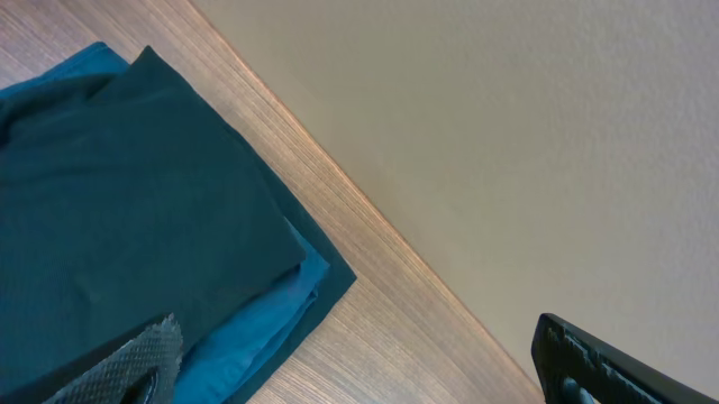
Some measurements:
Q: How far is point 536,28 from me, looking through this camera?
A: Its depth is about 28.9 cm.
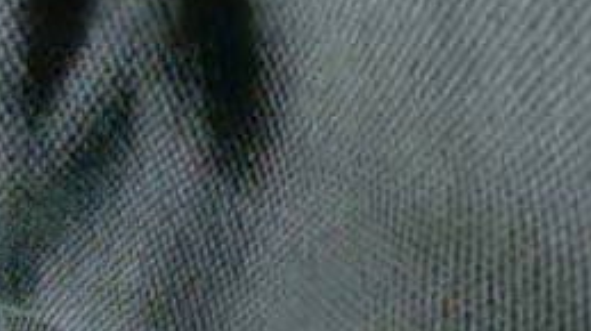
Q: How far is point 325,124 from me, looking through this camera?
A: Its depth is about 7.7 cm.
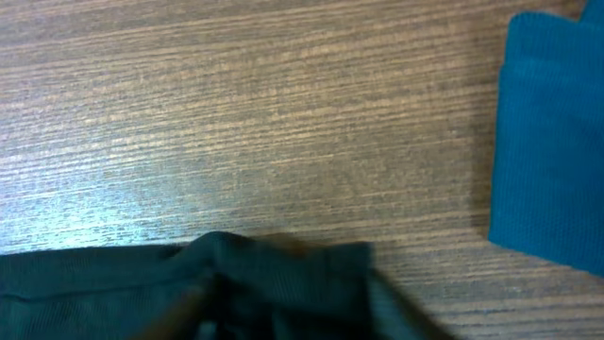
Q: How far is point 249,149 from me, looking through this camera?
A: Its depth is about 11.8 cm.
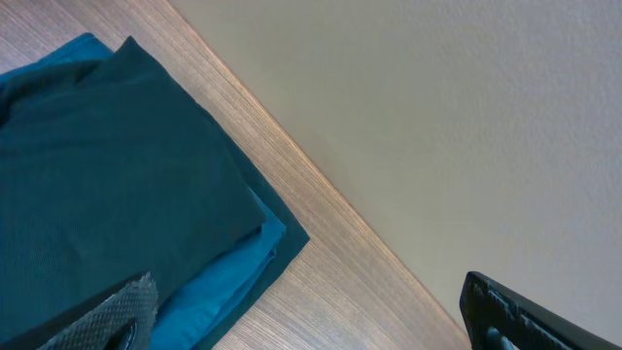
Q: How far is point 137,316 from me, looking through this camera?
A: Its depth is about 8.5 cm.
